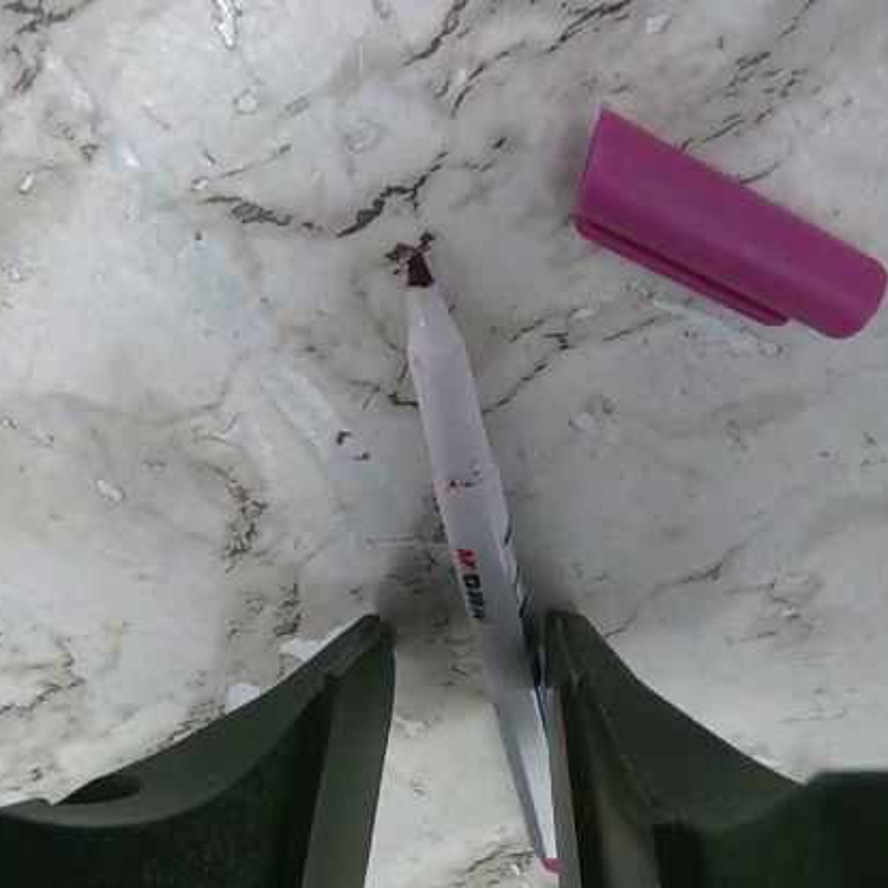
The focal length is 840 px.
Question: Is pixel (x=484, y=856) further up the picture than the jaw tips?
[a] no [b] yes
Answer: [a]

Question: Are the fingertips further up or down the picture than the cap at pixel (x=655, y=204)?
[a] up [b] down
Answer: [b]

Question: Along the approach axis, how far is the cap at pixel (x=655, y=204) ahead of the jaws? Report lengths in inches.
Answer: 0.4 in

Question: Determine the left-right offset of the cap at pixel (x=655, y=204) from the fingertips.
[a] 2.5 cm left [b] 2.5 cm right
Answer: [b]

